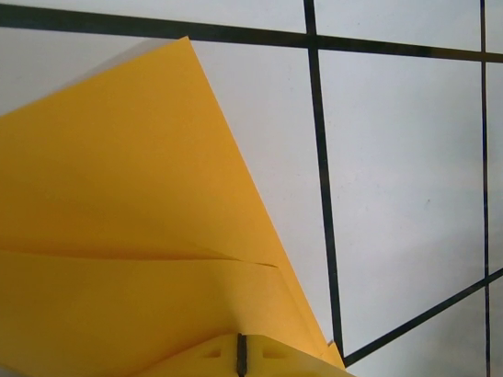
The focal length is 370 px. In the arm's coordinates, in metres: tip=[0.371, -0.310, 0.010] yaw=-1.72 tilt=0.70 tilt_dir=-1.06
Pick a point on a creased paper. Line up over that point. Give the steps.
Creased paper: at (128, 181)
Where the gripper would land: (236, 349)
Gap right in the picture ~ -0.028 m
Gap up in the picture ~ 0.043 m
Picture right, in the arm's axes = (cos(yaw), sin(yaw)) = (cos(-1.72), sin(-1.72)) = (-0.149, -0.989)
Picture up, in the arm's axes = (-sin(yaw), cos(yaw)) = (0.989, -0.149)
Move = gap right * picture right + gap up * picture up = -0.028 * (-0.149, -0.989) + 0.043 * (0.989, -0.149) = (0.047, 0.021) m
New position = tip + move = (0.371, -0.310) + (0.047, 0.021) = (0.418, -0.289) m
Length of the move = sqrt(0.047**2 + 0.021**2) = 0.051 m
Lined up to begin with (within 0.02 m)? 0.051 >= 0.02, so no
